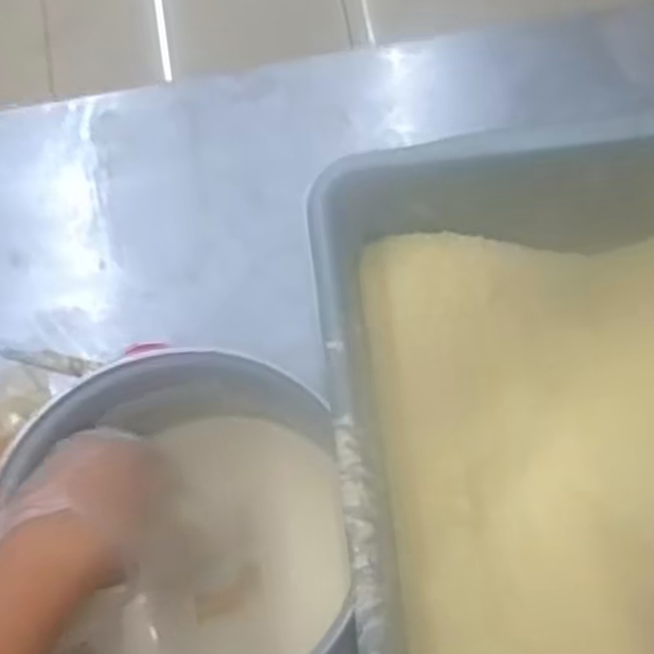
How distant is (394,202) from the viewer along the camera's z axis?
24.46 inches

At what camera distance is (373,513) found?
0.506 m

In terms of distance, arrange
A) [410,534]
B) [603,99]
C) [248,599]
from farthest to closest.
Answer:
[603,99]
[248,599]
[410,534]

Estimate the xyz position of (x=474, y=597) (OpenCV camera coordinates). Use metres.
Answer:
(0.093, 0.171, 0.533)

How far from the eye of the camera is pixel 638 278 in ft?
2.164

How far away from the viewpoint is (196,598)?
2.037 ft

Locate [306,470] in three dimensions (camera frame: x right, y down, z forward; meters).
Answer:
(-0.013, 0.104, 0.633)

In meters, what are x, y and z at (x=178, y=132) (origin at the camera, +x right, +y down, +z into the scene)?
(-0.118, -0.157, 0.811)

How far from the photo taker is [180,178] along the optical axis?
79.7 cm

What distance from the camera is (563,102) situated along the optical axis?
2.768 feet

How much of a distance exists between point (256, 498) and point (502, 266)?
9.79 inches

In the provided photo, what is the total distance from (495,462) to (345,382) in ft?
0.392

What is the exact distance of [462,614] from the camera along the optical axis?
0.527 meters

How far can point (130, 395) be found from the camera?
0.581m

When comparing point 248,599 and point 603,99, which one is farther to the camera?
point 603,99

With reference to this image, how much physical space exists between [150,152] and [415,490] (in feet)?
1.329

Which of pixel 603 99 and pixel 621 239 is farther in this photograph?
pixel 603 99

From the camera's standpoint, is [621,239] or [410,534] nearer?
[410,534]

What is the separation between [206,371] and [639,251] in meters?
0.341

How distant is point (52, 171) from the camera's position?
0.821m

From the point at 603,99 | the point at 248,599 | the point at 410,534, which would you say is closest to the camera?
the point at 410,534

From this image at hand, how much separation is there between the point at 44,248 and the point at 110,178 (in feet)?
0.265

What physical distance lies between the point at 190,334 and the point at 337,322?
20.9 centimetres
